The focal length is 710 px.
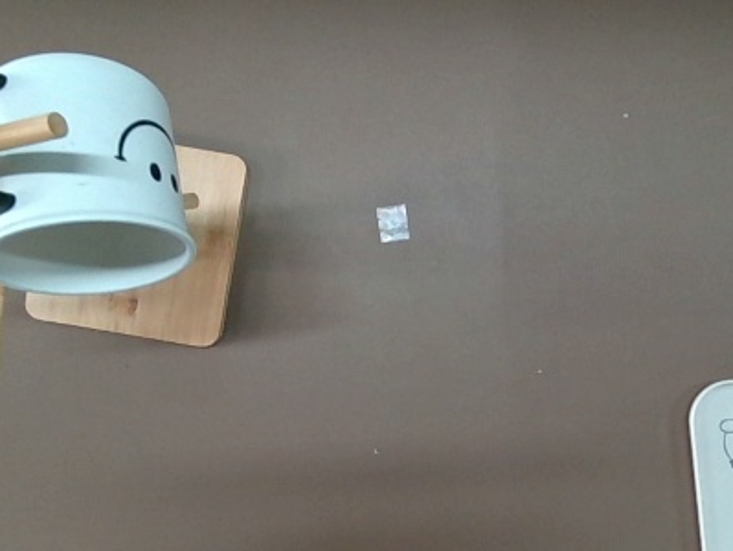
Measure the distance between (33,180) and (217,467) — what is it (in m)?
0.346

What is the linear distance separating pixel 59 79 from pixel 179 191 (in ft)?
0.227

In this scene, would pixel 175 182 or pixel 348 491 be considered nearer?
pixel 175 182

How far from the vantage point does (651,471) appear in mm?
576

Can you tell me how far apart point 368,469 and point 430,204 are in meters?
0.227

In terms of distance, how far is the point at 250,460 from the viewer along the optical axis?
0.591m

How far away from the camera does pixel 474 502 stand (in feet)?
1.908

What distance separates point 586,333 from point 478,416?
4.51 inches

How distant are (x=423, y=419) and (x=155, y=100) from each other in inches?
13.46

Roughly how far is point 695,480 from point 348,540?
0.299 meters

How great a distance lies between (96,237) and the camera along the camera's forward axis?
37.3cm

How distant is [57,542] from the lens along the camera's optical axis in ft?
1.950

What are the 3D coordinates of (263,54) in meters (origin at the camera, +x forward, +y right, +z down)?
(0.610, -0.084, -0.182)

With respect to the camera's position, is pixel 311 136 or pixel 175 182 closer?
pixel 175 182

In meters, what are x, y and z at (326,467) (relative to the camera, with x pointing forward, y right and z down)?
(0.588, -0.033, 0.161)

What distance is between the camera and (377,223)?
0.598 meters

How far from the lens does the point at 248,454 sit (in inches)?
23.30

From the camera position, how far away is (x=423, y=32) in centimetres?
60.5

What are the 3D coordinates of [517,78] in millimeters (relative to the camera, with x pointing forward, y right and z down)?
(600, 126, -164)

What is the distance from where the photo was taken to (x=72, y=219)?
0.307m
